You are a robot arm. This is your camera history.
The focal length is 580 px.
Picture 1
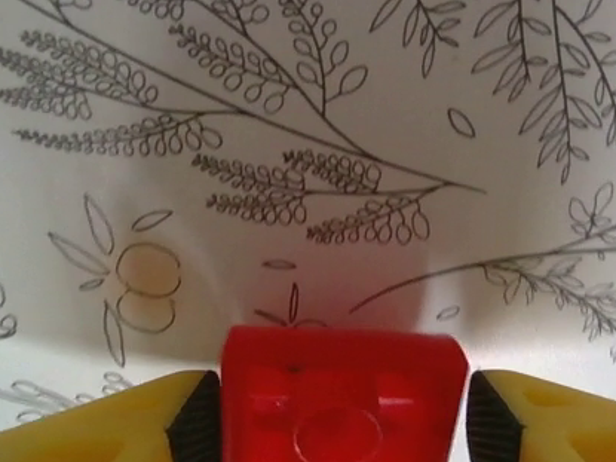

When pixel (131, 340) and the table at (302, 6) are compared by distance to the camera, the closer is the table at (302, 6).
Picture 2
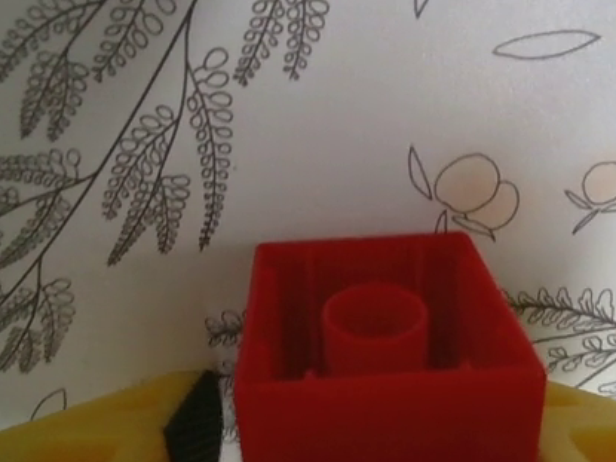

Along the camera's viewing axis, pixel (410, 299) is 0.074 m out.
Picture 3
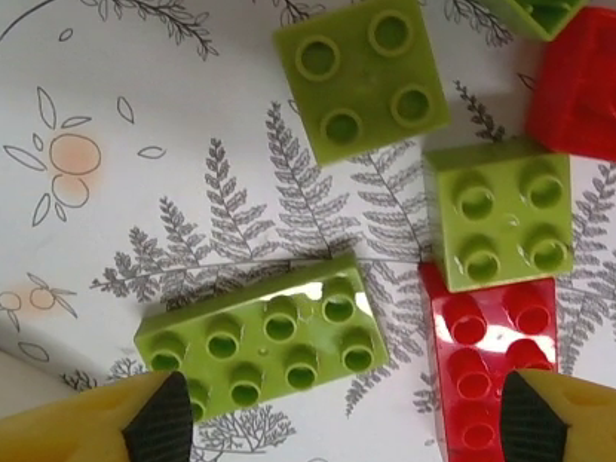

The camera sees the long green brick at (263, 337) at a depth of 0.158 m.
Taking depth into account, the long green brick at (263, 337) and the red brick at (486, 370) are 0.058 m apart.
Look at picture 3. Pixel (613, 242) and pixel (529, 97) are 0.050 m apart.
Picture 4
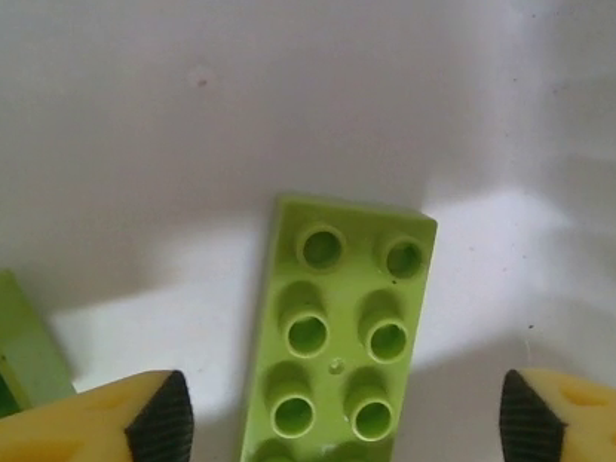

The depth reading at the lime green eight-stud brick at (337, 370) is 0.113 m.
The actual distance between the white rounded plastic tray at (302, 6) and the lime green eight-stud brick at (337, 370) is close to 0.070 m.
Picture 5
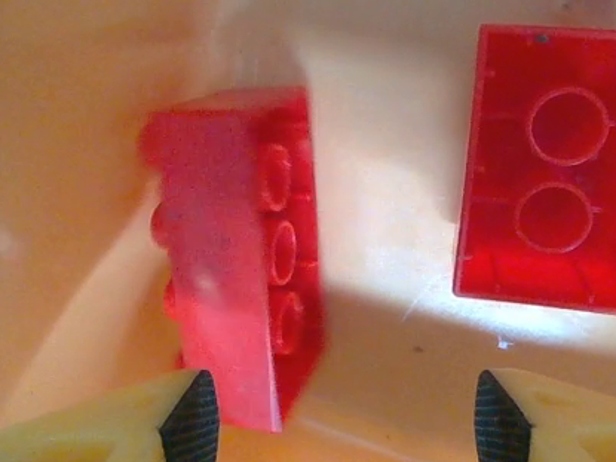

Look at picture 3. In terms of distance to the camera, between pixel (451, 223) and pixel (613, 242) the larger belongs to pixel (613, 242).
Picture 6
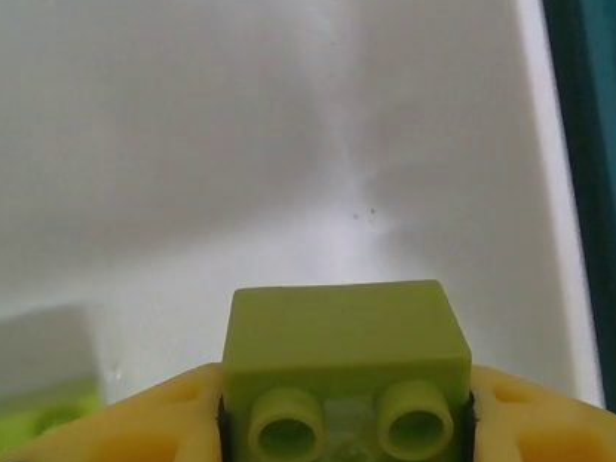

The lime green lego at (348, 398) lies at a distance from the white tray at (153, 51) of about 0.102 m.
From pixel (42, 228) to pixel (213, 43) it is 0.060 m.
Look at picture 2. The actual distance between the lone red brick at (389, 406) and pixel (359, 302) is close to 0.019 m.
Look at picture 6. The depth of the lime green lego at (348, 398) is 0.076 m.
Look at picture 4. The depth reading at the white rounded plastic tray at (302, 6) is 0.107 m.
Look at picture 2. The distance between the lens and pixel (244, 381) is 0.061 m.
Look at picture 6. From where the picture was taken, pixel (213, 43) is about 0.145 m away.
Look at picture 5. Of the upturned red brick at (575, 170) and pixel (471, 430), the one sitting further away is pixel (471, 430).
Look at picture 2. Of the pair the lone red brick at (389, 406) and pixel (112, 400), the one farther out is pixel (112, 400).
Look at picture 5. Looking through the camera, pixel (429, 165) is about 0.121 m away.
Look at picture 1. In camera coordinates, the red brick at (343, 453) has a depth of 0.087 m.
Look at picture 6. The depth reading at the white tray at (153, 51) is 0.141 m.
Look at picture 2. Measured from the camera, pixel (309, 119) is 0.078 m away.
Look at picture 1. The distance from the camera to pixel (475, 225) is 0.091 m.
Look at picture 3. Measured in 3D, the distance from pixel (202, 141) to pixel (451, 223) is 0.066 m.
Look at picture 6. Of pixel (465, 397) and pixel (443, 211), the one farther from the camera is pixel (443, 211).
